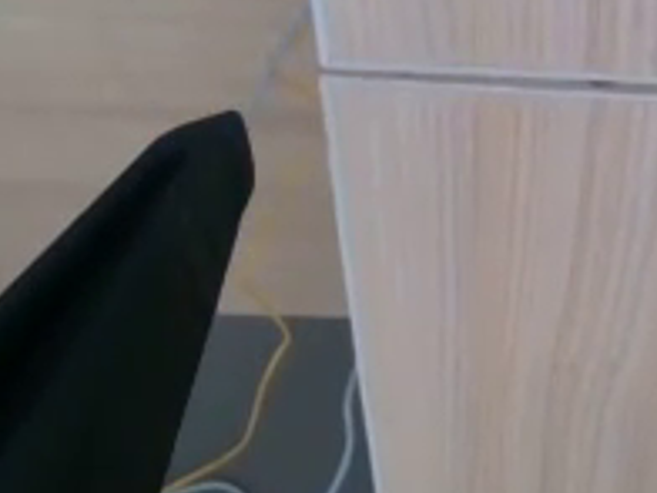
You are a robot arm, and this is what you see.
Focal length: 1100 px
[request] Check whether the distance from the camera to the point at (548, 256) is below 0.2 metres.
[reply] No
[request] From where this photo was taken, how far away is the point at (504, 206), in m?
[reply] 0.417 metres
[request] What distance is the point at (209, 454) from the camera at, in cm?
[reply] 129.5 centimetres
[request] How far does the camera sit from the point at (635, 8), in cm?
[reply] 33.7 centimetres
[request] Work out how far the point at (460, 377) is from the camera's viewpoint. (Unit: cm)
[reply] 51.2 centimetres
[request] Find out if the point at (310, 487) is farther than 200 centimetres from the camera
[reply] No
